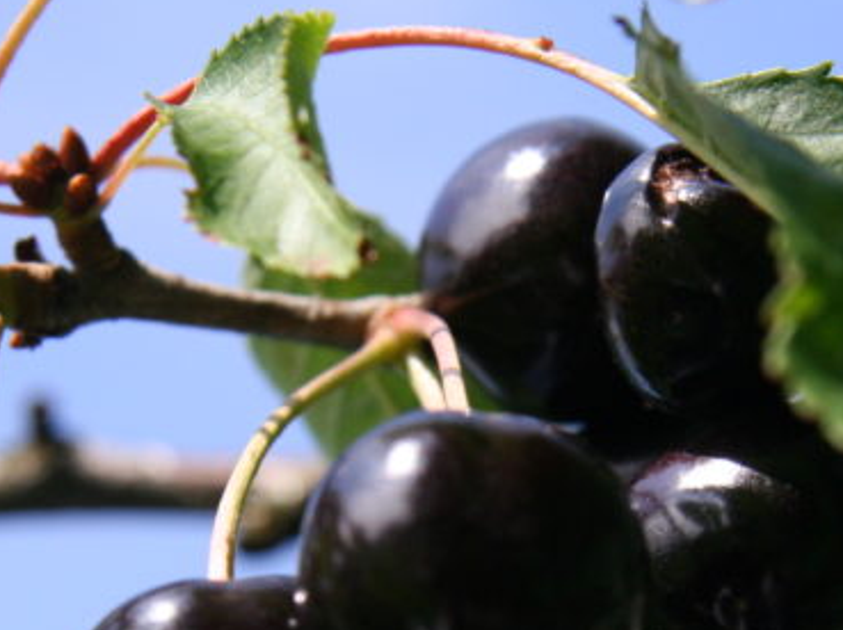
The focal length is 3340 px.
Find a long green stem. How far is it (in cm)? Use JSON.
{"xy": [288, 412], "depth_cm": 22.5}
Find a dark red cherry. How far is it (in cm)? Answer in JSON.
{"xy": [471, 574], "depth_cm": 19.8}
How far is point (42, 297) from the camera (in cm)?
23.8
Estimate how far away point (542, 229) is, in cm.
23.2
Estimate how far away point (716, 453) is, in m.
0.215
